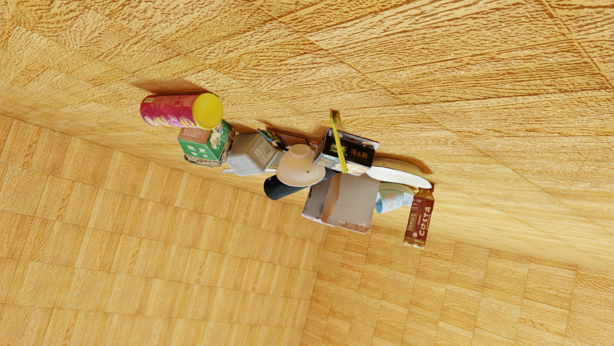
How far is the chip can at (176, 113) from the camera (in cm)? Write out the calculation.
Opposite edges: (140, 111), (222, 111)
Physical size across the line of sight ~ 17.4 cm
Size in the image = 222 - 140 = 82 px
Focal length ~ 440 px
Distance from the camera = focal length * physical size / size in the image = 440 * 17.4 / 82 = 93.4 cm
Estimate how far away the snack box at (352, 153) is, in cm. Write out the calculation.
Opposite edges: (317, 146), (372, 162)
Physical size across the line of sight ~ 12.3 cm
Size in the image = sqrt((372 - 317)**2 + (162 - 146)**2) = 57 px
Distance from the camera = focal length * physical size / size in the image = 440 * 12.3 / 57 = 94.9 cm
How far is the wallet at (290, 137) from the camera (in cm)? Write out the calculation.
Opposite edges: (266, 129), (307, 138)
Physical size across the line of sight ~ 10.2 cm
Size in the image = sqrt((307 - 266)**2 + (138 - 129)**2) = 42 px
Distance from the camera = focal length * physical size / size in the image = 440 * 10.2 / 42 = 106.9 cm
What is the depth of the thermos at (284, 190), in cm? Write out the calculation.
Opposite edges: (267, 196), (335, 170)
Physical size across the line of sight ~ 19.5 cm
Size in the image = sqrt((335 - 267)**2 + (196 - 170)**2) = 73 px
Distance from the camera = focal length * physical size / size in the image = 440 * 19.5 / 73 = 117.5 cm
